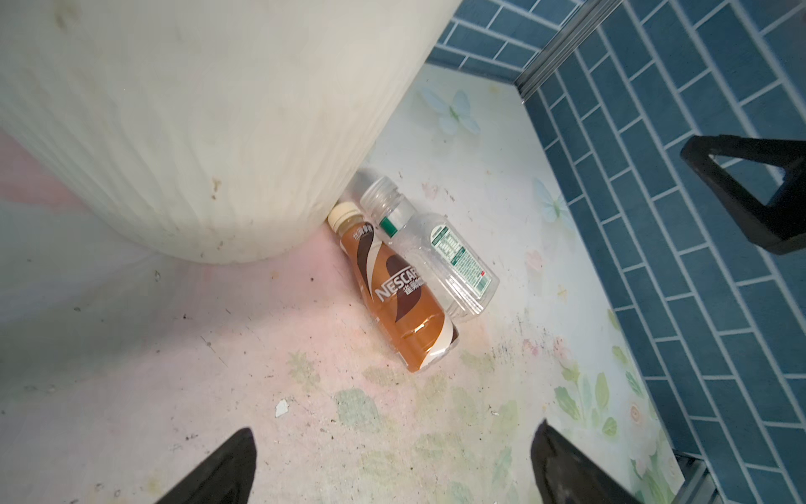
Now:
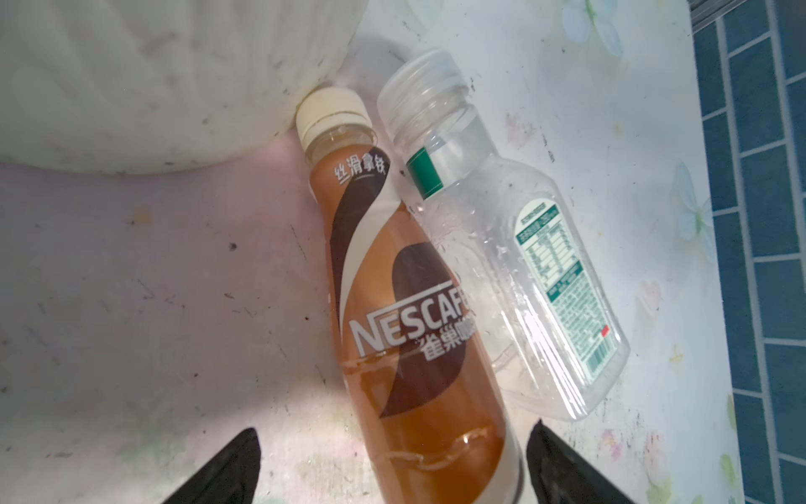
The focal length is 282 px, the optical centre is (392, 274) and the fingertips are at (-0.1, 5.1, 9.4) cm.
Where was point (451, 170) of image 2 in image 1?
[399, 222]
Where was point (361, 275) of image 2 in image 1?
[374, 272]
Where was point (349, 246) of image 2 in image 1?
[367, 263]
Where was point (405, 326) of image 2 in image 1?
[396, 284]
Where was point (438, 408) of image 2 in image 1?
[415, 308]
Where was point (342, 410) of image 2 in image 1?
[376, 345]
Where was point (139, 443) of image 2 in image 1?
[296, 368]
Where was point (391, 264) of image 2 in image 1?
[384, 265]
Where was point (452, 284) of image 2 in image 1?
[410, 267]
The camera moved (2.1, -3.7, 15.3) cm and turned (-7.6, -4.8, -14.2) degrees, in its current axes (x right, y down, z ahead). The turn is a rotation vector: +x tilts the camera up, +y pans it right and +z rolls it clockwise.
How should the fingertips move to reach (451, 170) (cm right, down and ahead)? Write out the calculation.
Same point in image 1: (399, 222)
Lens distortion: small, but non-square pixels can throw off triangulation
Depth ≈ 12.3 cm
Right of the camera ≈ 2.5 cm
Down from the camera ≈ -4.2 cm
Offset = (right, down, depth) − fingertips = (2.5, -4.2, 12.3) − (-0.1, 5.1, 9.4) = (2.6, -9.3, 2.9) cm
Would the fingertips close on that exact spot? no
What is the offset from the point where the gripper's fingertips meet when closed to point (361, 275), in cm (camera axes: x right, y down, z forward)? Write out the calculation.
Same point in image 1: (374, 272)
Lens distortion: small
With the camera's turn undone = (374, 272) rotated by (7.6, 4.8, 14.2) degrees = (403, 233)
Parallax in x = 403 − 361 = 42 px
Pixels from centre = 403 − 392 = 11 px
Depth = (focal length × move right − pixels from centre × move ahead) ÷ parallax = (282 × 2.1 − 11 × 15.3) ÷ 42 = (592.2 − 168.3) ÷ 42 = 423.9 ÷ 42 = 10.1 cm
Right of the camera = (x − centre x) × depth ÷ focal length = (361 − 392) × 10.1 ÷ 282 = -1.1 cm
Down from the camera = (y − centre y) × depth ÷ focal length = (275 − 274) × 10.1 ÷ 282 = 0.0 cm
Offset = (right, down, depth) − fingertips = (-1.1, 0.0, 10.1) − (-0.1, 5.1, 9.4) = (-1.0, -5.1, 0.7) cm
Would the fingertips close on that exact spot? no
